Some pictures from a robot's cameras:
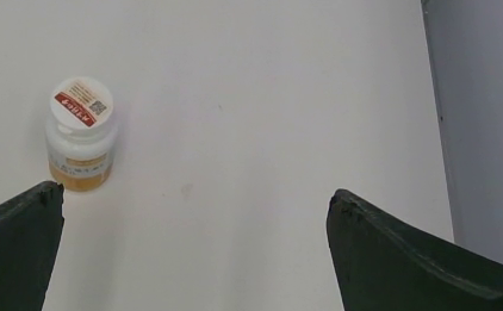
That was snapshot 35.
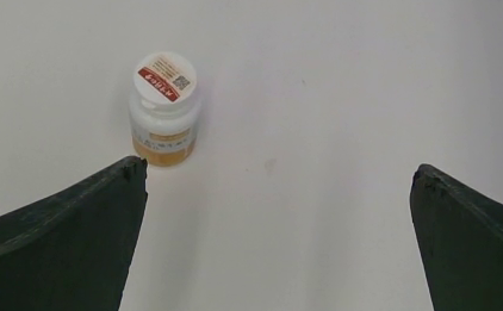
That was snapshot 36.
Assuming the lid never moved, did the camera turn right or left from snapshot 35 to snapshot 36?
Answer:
left
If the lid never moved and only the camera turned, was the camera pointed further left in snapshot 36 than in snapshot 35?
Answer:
yes
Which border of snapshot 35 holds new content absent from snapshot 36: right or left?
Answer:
right
